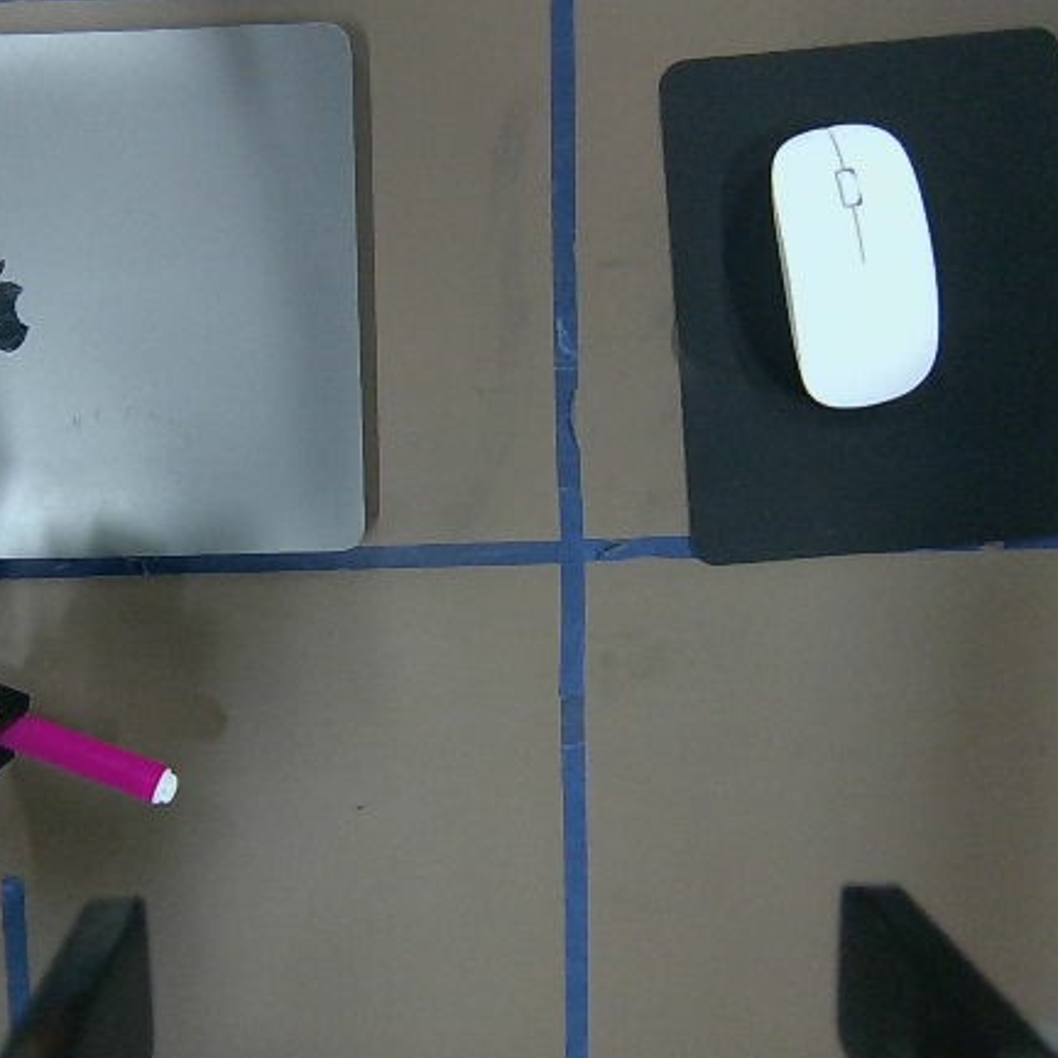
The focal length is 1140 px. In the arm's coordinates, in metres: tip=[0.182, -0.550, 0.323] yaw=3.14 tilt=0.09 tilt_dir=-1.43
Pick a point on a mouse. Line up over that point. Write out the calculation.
Mouse: at (855, 255)
Going straight down, the gripper lands at: (443, 624)
Gap right in the image ≈ 0.165 m
Gap up in the image ≈ 0.146 m
Image right, in the arm's axes = (cos(yaw), sin(yaw)) = (cos(3.14), sin(3.14)) = (-1.000, 0.002)
Image up, in the arm's axes = (-sin(yaw), cos(yaw)) = (-0.002, -1.000)
Move = gap right × image right + gap up × image up = 0.165 × (-1.000, 0.002) + 0.146 × (-0.002, -1.000) = (-0.165, -0.146) m
Goal = tip + move = (0.182, -0.550) + (-0.165, -0.146) = (0.017, -0.696) m
Distance to move = √((-0.165)² + (-0.146)²) = 0.220 m
Already lined up (within 0.02 m)? 0.220 ≥ 0.02, so no
